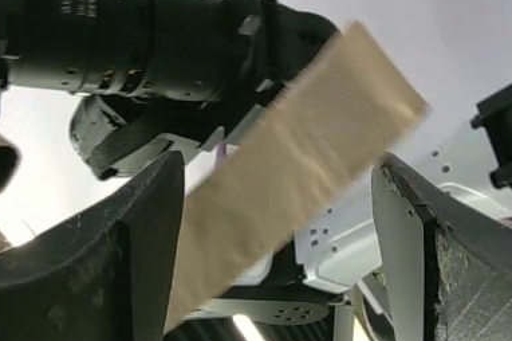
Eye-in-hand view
The camera's distance to the loose beige strap at x=287, y=133 comes out to 154 mm.
The side-to-side move that centers the gripper on the loose beige strap at x=287, y=133 is 3 mm right.
